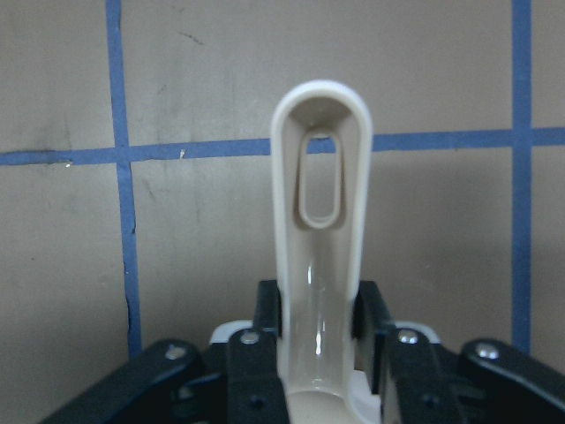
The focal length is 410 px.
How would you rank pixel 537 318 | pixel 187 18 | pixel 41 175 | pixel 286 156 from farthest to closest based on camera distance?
pixel 41 175 → pixel 187 18 → pixel 537 318 → pixel 286 156

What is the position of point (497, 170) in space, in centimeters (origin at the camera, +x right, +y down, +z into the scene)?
(11.4, -2.1, 22.1)

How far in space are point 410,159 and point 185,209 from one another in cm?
13.9

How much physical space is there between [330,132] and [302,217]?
32 mm

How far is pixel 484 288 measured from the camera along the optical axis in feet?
0.734

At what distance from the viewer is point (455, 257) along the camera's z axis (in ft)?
0.742

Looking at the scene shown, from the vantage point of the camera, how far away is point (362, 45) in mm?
233

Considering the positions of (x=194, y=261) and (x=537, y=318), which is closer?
(x=537, y=318)

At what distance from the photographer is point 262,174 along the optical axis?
0.247 meters

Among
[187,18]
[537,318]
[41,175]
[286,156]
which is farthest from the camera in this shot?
[41,175]

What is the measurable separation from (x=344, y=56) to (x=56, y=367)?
275 millimetres

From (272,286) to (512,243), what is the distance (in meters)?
0.149

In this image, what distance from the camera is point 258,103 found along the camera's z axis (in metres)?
0.245

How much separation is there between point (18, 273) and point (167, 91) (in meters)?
0.164

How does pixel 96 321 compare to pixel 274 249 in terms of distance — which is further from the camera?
pixel 96 321

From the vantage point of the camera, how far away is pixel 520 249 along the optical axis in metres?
0.220

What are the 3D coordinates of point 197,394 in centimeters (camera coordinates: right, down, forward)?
(-2.2, 4.5, 10.0)

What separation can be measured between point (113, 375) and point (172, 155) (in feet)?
0.604

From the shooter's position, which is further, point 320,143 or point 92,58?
point 92,58

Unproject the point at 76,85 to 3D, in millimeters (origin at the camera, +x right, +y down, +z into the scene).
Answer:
(-138, -82, 268)

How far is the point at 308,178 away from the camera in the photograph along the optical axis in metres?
0.241

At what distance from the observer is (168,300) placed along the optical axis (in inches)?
10.24

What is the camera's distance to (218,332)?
0.385 ft
